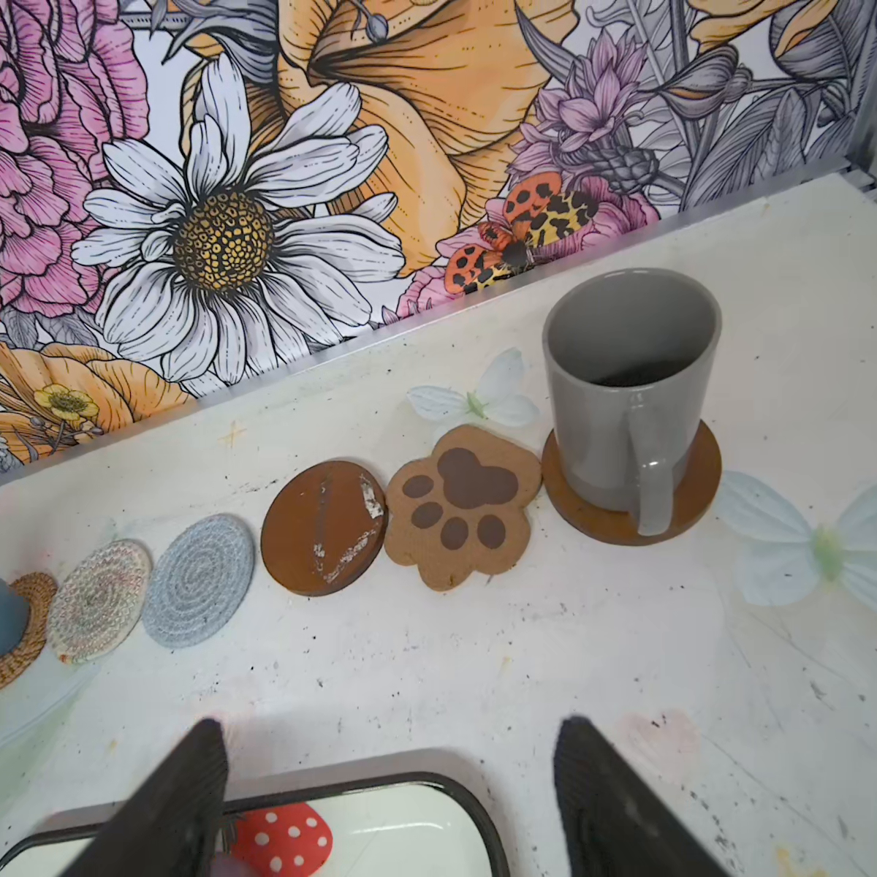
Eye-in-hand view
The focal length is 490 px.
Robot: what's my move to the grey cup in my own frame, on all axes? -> 115 millimetres to the right, then 12 millimetres up, then 153 millimetres forward
